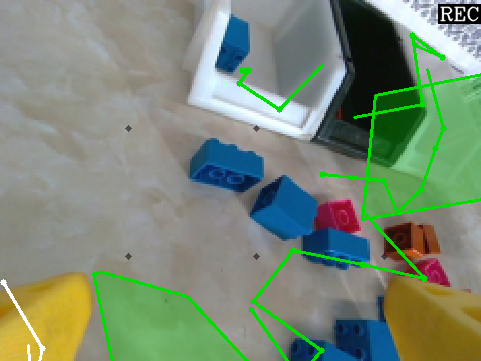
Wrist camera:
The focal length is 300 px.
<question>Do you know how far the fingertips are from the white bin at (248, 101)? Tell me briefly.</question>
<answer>Estimated at 17.6 centimetres.</answer>
